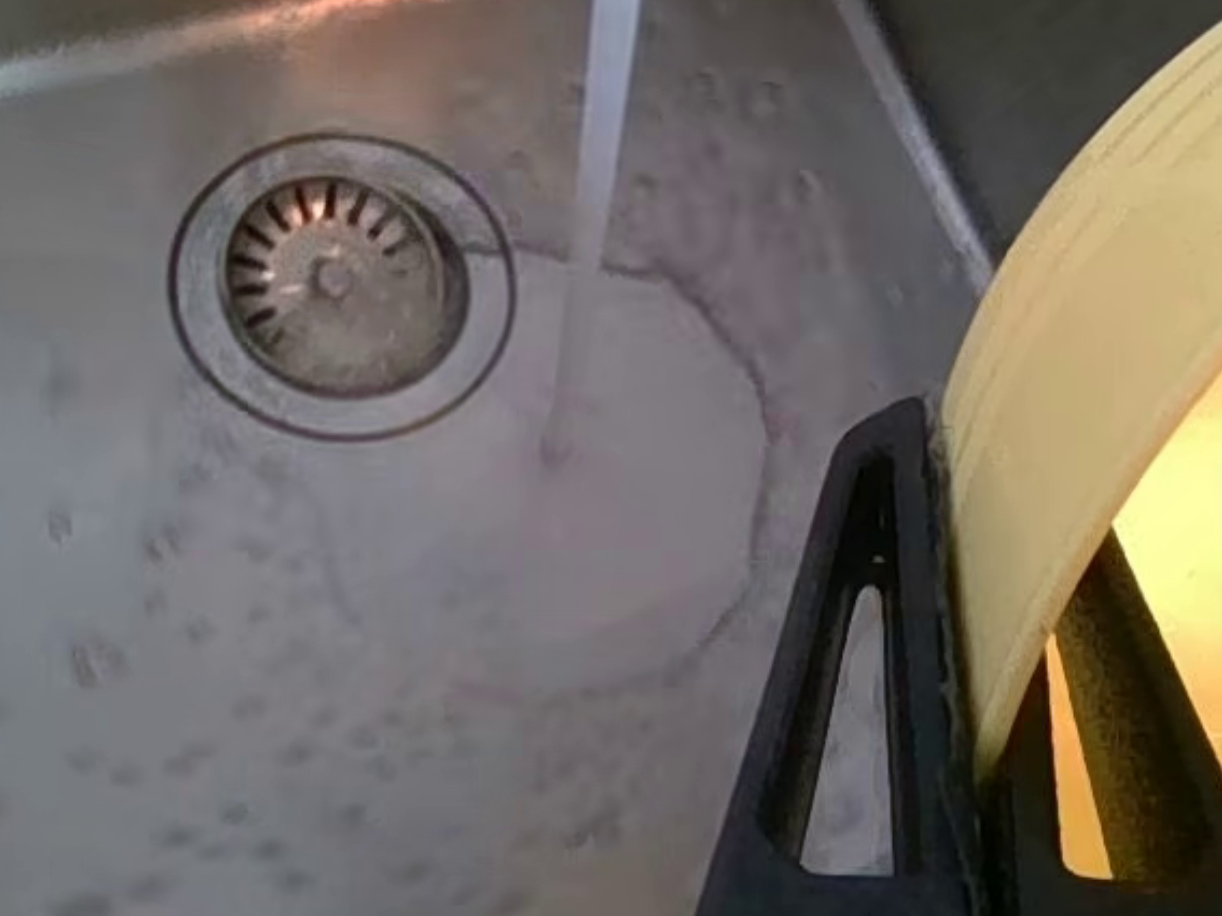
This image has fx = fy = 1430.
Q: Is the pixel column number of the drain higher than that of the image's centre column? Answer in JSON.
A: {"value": "no"}
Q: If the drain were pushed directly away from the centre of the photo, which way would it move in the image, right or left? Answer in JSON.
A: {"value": "left"}
